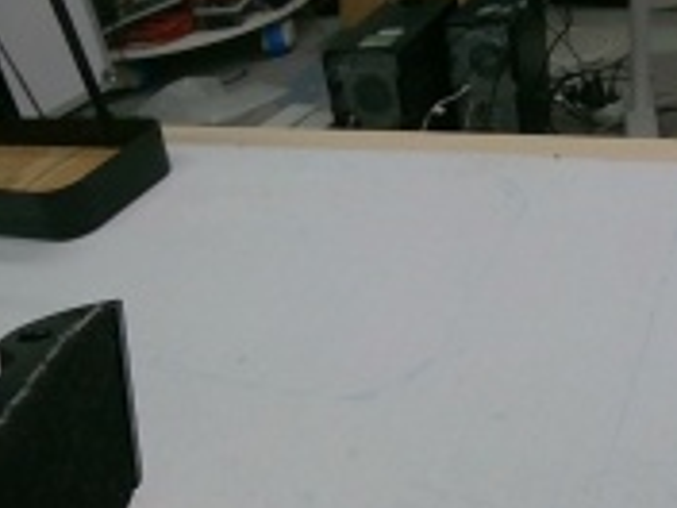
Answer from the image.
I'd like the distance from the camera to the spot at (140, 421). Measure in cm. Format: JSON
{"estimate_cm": 31.0}

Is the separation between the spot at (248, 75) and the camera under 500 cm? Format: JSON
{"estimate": true}

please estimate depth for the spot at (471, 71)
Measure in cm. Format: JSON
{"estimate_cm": 178.1}

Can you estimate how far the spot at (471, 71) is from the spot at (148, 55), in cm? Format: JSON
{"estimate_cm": 144.8}

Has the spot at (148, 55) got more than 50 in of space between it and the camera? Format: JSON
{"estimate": true}

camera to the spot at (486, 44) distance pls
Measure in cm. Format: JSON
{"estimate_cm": 174.0}

